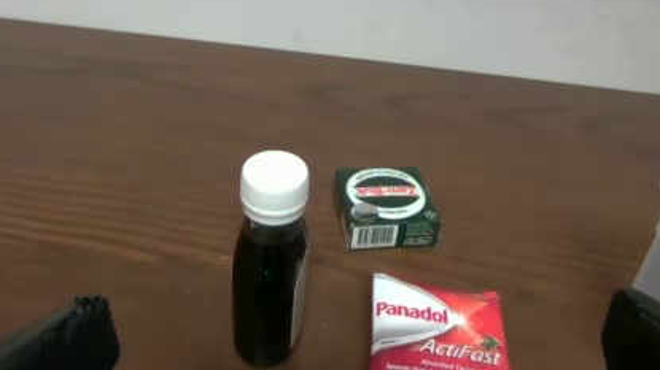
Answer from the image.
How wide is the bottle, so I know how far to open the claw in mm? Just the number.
33
